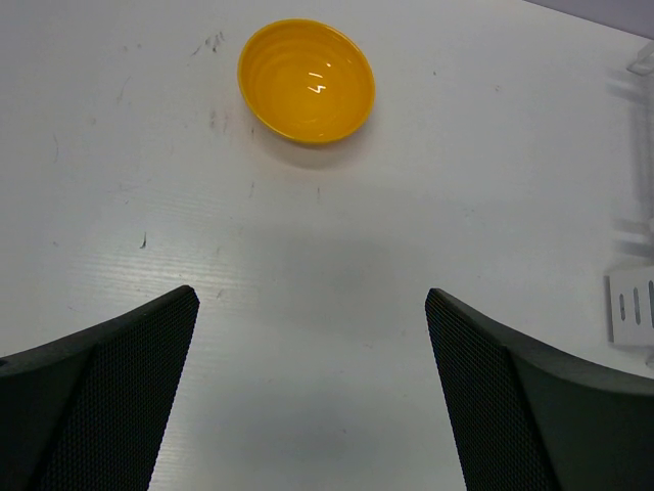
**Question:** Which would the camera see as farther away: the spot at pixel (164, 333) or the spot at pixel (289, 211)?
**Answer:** the spot at pixel (289, 211)

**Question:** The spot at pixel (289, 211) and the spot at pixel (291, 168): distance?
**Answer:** 1.7 in

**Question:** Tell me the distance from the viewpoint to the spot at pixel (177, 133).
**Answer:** 14.5 in

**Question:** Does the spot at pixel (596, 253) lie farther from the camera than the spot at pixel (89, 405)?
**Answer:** yes

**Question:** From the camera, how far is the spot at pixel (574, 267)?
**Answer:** 17.3 in

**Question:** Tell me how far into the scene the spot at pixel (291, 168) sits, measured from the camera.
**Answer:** 15.3 in

